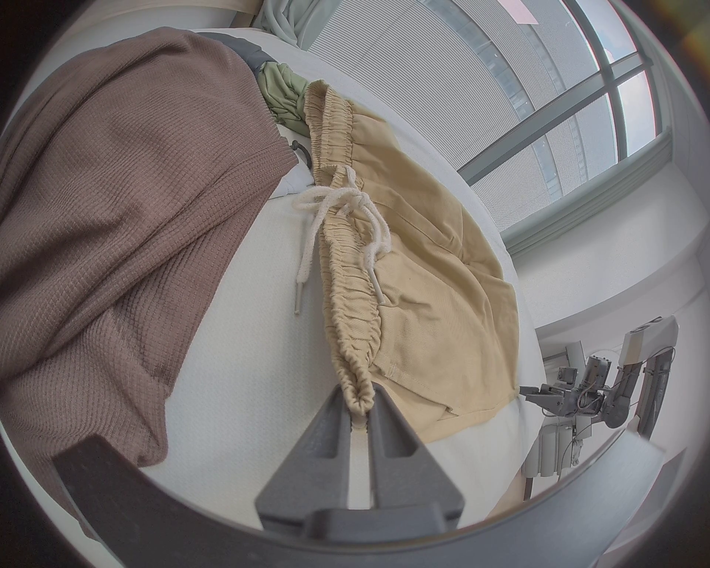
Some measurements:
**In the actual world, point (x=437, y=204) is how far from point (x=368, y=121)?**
About 0.103 m.

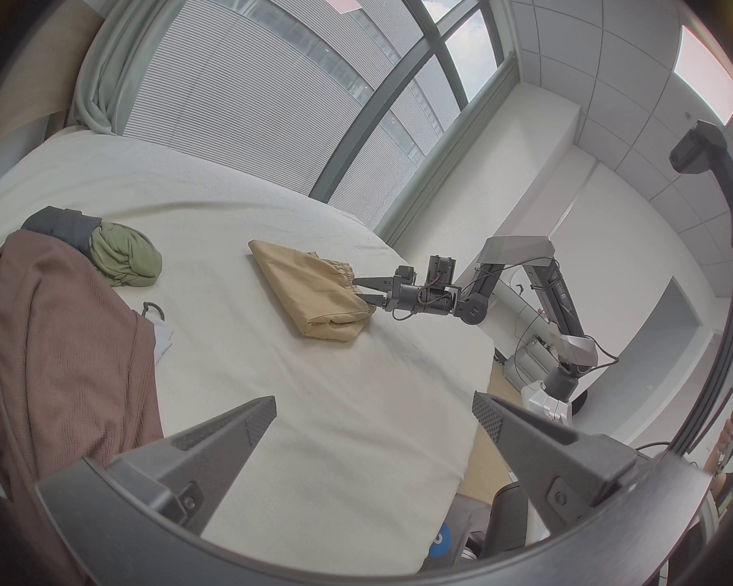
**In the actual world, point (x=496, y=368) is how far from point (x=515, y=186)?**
About 1.986 m.

